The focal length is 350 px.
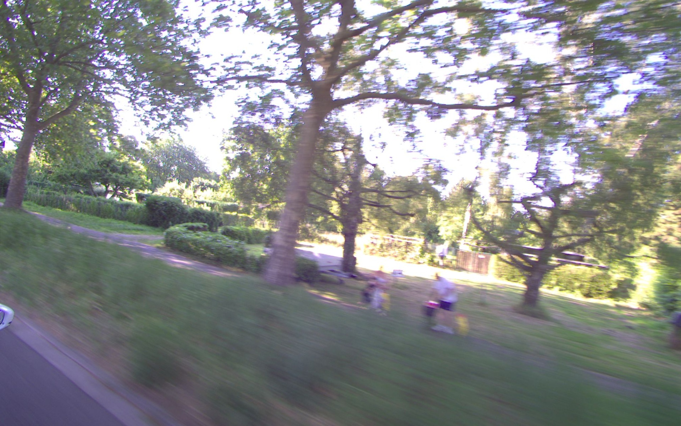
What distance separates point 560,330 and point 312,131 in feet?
33.6

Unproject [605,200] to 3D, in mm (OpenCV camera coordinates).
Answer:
(7102, -570, 9424)

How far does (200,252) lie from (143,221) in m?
15.8

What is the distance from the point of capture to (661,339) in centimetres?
1218

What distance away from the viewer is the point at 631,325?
14.6 metres

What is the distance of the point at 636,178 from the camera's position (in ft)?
34.4

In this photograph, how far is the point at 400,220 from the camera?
18941 millimetres

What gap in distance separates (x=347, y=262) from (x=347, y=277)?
112 inches

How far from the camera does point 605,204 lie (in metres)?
9.28

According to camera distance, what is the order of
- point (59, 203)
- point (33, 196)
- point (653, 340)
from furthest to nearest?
point (33, 196)
point (59, 203)
point (653, 340)

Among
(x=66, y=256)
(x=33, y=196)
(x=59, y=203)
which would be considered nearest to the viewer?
(x=66, y=256)

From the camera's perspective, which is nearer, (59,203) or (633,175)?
(633,175)

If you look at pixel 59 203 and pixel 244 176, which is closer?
pixel 244 176

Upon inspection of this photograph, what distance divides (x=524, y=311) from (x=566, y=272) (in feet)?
32.6

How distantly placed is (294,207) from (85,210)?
34.0m

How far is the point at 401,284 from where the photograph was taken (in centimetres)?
1643

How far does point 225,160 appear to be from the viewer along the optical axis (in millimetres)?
14796

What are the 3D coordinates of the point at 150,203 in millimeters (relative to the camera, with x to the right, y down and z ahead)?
(-15414, -1445, 28212)

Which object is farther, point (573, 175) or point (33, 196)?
point (33, 196)

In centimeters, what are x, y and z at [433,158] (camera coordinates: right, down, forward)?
(369, -247, 1415)

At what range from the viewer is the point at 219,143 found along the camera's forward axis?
1467 centimetres

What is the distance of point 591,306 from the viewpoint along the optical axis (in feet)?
58.5

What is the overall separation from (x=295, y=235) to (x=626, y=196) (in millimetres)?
9733
